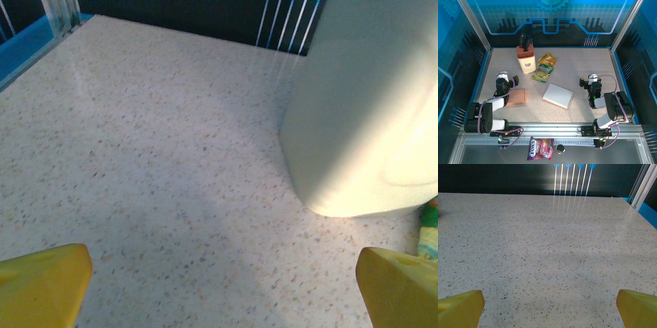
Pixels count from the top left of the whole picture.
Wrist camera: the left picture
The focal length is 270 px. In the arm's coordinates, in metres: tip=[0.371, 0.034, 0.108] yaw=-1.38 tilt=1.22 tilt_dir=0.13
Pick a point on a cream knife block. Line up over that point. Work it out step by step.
Cream knife block: at (362, 123)
Where the gripper would land: (198, 323)
Error right in the picture ≈ 0.086 m
Error up in the picture ≈ 0.090 m
Picture right, in the arm's axes = (cos(yaw), sin(yaw)) = (cos(-1.38), sin(-1.38)) = (0.190, -0.982)
Picture up, in the arm's axes = (-sin(yaw), cos(yaw)) = (0.982, 0.190)
Move = error right * picture right + error up * picture up = 0.086 * (0.190, -0.982) + 0.090 * (0.982, 0.190) = (0.105, -0.067) m
Target = tip + move = (0.371, 0.034) + (0.105, -0.067) = (0.476, -0.033) m
Length of the move = sqrt(0.105^2 + (-0.067)^2) = 0.125 m
Already lined up (within 0.02 m)? 0.125 >= 0.02, so no
